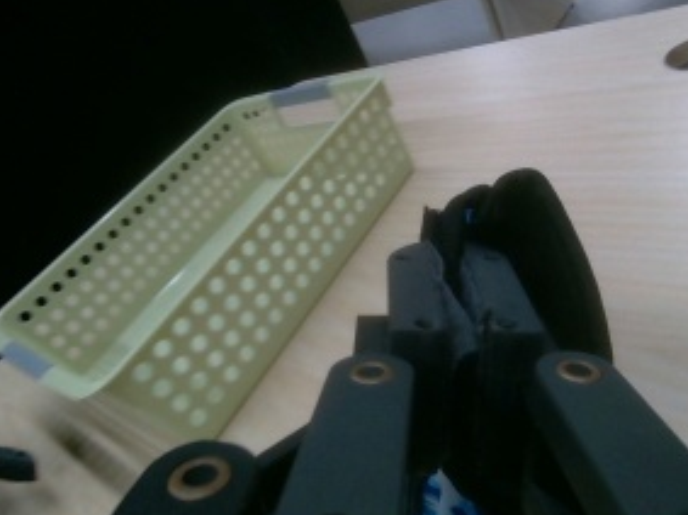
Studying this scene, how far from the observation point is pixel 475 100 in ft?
1.536

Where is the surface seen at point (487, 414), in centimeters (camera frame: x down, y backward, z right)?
(2.3, -7.7, 2.1)

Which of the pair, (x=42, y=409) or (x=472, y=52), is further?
(x=472, y=52)

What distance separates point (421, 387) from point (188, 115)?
3.454 ft

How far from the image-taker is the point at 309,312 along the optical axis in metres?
0.367

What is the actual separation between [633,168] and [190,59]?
2.994ft

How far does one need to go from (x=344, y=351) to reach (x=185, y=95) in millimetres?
849

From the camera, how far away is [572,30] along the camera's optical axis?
47.6 cm

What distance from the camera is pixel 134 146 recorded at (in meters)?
0.985

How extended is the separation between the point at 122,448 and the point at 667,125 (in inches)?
16.44

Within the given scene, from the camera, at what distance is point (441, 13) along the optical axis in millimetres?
1381

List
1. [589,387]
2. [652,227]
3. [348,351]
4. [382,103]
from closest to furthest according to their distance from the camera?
[589,387] < [652,227] < [348,351] < [382,103]

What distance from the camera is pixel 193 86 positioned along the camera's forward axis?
1.037 metres

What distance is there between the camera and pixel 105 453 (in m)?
0.371

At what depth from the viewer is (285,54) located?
1161mm

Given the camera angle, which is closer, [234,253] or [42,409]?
[234,253]

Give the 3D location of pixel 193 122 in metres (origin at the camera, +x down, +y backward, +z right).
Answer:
(-0.262, -1.051, -0.290)

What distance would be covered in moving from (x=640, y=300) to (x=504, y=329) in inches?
8.30

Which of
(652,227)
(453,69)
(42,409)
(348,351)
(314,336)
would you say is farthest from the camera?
(453,69)

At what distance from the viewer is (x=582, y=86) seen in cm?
40.2

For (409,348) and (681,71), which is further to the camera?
(681,71)

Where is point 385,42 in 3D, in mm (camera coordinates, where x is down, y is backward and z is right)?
(-579, -1406, 113)

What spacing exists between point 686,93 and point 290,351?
0.318 meters
